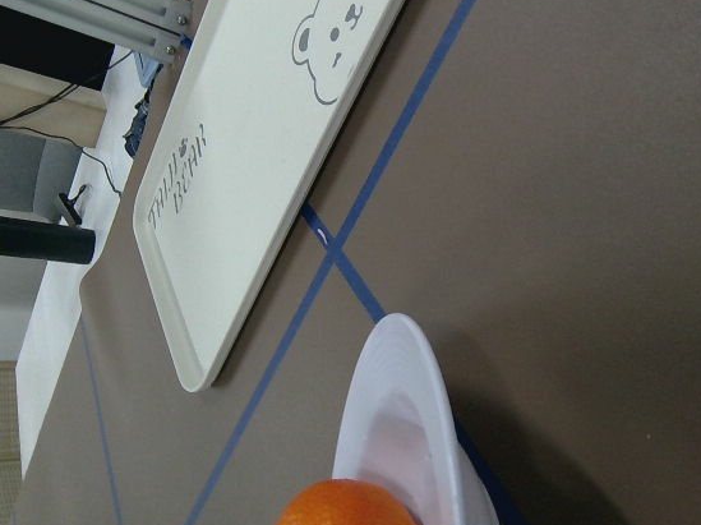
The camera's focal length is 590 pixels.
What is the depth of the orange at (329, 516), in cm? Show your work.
Physical size ≈ 4.4 cm
Edge pixels: (281, 516), (411, 516)
Size in the image = 411 − 281 = 130 px
Depth = focal length × physical size / size in the image = 590 × 4.4 / 130 = 20.0 cm
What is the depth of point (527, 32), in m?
0.271
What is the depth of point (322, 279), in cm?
36.6
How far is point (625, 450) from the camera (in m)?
0.211
